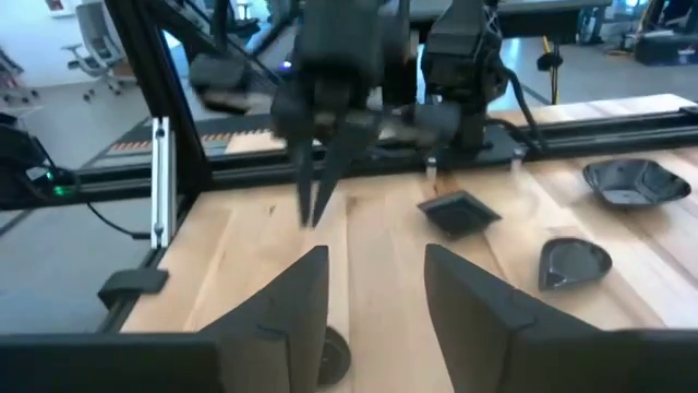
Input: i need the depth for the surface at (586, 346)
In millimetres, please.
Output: Approx. 45 millimetres.
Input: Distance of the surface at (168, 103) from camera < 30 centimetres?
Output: No.
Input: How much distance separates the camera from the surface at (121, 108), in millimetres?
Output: Approx. 3632 millimetres.
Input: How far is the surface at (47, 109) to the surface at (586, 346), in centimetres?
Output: Approx. 515.2 centimetres.
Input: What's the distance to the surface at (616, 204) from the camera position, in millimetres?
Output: Approx. 345 millimetres.
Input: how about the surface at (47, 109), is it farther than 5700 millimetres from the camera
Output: No.
